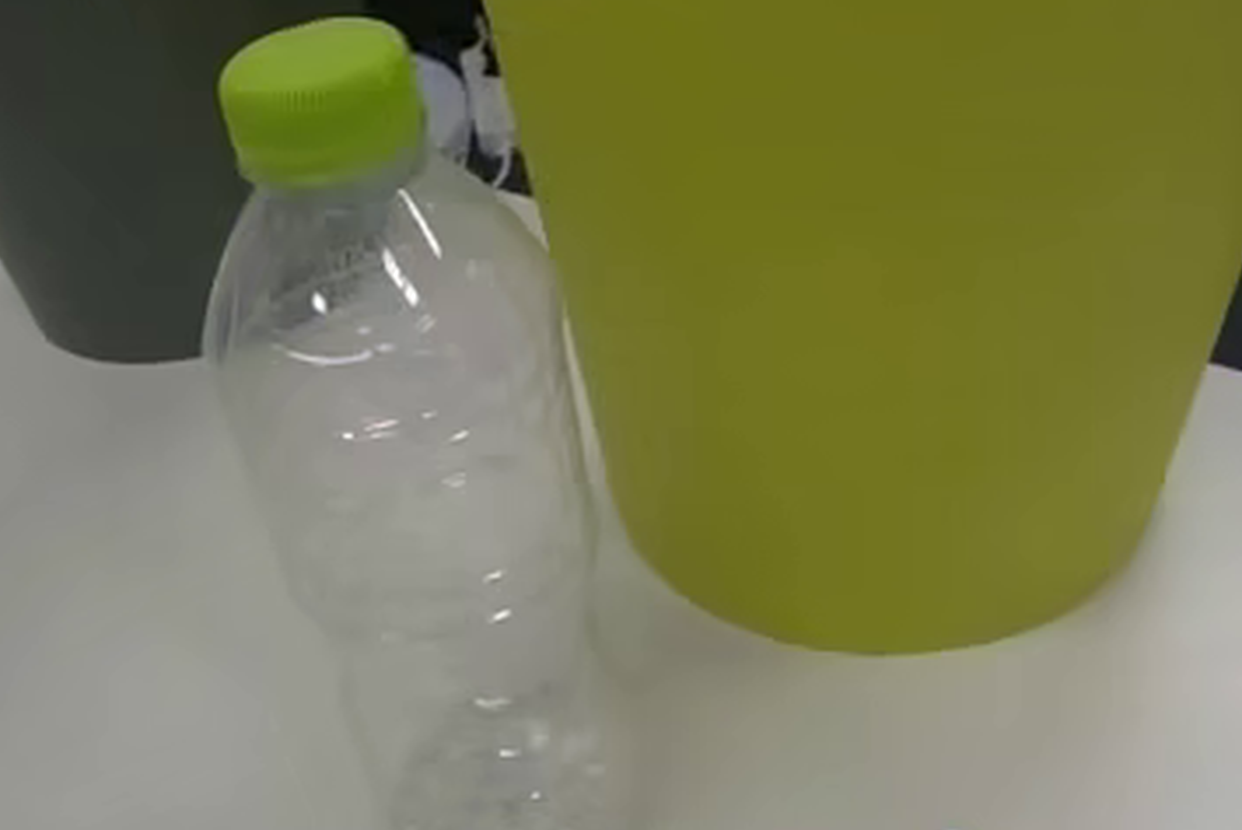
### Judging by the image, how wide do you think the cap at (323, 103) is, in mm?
Best guess: 31 mm.

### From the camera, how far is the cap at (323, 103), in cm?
The cap at (323, 103) sits about 21 cm away.

